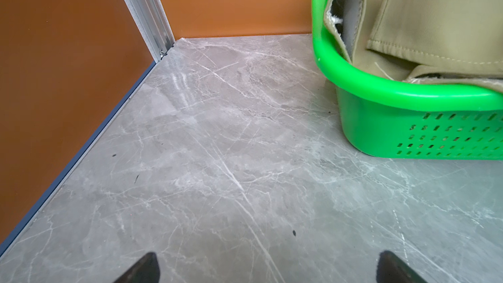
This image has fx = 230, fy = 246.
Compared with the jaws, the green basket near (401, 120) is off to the right.
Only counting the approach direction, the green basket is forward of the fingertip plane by 3.2 in.
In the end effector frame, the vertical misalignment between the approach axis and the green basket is 1.0 in up.
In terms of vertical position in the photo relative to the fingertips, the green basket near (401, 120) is further up.
